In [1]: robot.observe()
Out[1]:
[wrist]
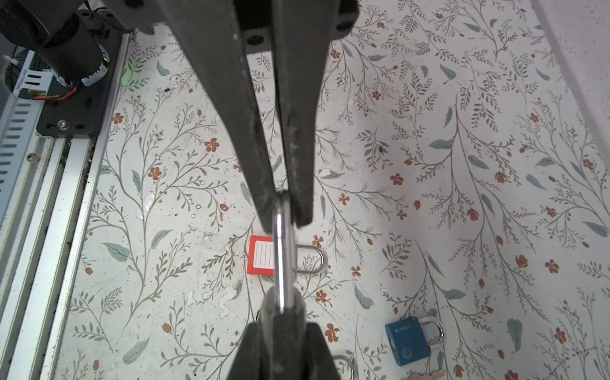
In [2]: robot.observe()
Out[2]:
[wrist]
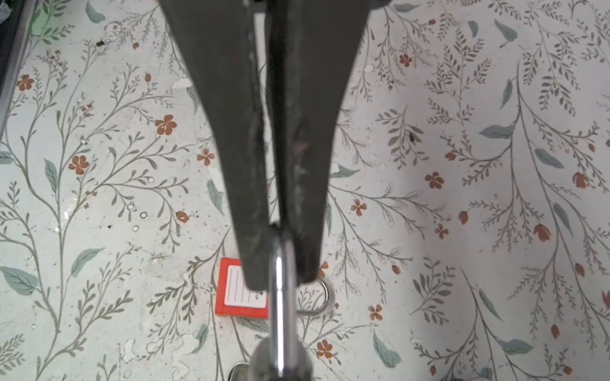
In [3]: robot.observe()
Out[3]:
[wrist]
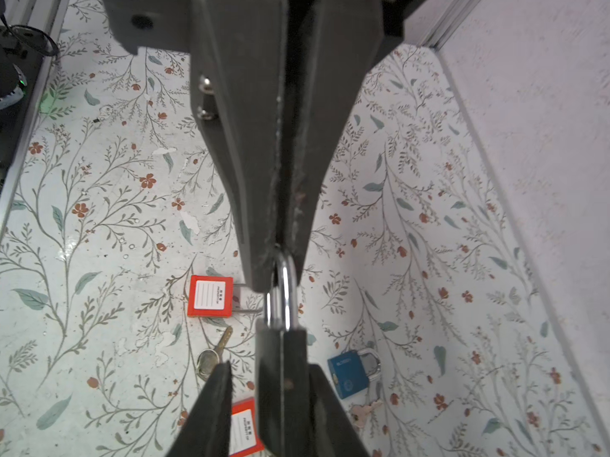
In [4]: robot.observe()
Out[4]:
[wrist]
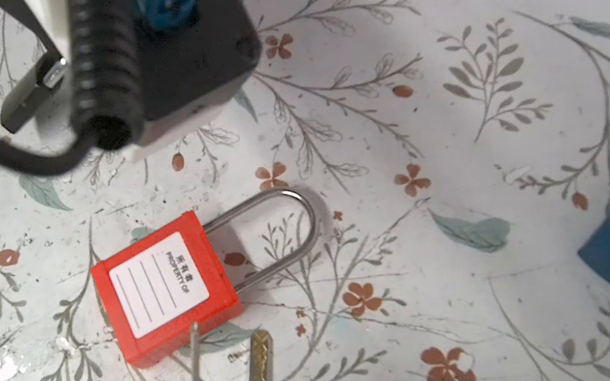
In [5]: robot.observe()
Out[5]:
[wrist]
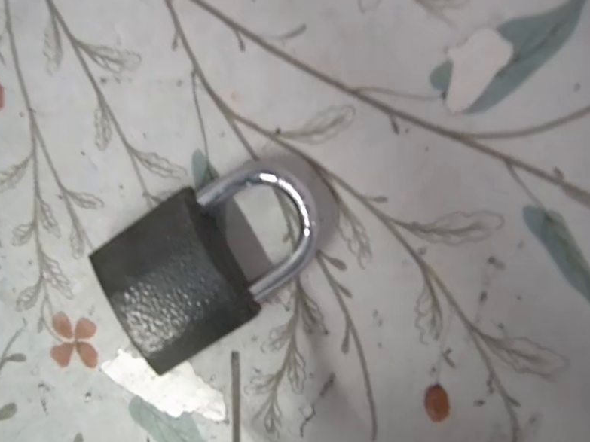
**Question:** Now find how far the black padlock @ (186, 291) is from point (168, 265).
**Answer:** 0.3 inches

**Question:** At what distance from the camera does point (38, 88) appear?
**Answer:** 4.8 inches

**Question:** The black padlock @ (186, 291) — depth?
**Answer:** 4.3 inches

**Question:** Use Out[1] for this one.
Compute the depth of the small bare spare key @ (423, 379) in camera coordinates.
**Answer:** 11.7 inches

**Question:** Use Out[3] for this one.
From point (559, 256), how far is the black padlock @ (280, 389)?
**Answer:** 23.7 inches

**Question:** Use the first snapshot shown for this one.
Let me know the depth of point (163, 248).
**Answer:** 11.6 inches

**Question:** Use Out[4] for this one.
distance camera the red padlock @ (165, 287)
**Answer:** 6.9 inches

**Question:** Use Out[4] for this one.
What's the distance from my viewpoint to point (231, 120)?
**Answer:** 8.9 inches

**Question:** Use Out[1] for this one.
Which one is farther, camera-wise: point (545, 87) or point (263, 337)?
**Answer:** Point (545, 87)

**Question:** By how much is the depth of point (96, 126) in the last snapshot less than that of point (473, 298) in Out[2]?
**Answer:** 8.4 inches

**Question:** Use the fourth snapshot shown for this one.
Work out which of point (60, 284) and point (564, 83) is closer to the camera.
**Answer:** Point (60, 284)

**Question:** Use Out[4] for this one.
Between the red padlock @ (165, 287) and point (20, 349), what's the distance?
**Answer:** 2.8 inches

